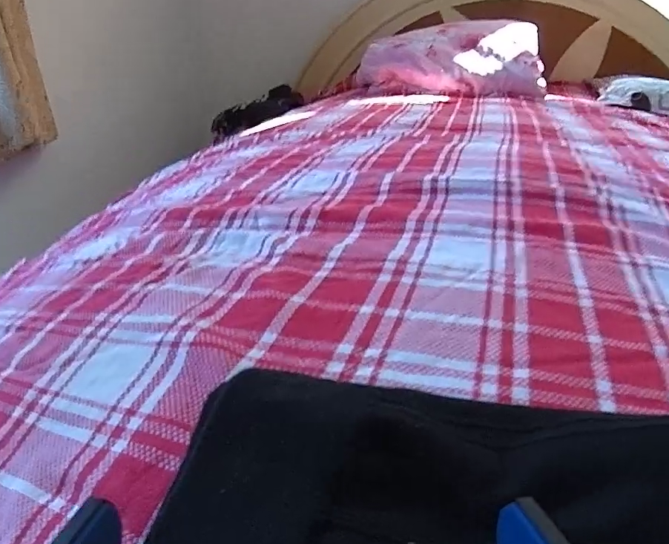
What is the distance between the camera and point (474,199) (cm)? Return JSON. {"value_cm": 39.3}
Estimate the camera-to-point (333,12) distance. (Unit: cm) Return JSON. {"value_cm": 167.5}
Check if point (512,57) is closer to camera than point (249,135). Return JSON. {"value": false}
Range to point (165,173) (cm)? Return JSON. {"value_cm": 71.4}
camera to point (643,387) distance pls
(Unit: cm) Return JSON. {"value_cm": 17.4}
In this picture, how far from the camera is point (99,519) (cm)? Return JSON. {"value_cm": 8.0}
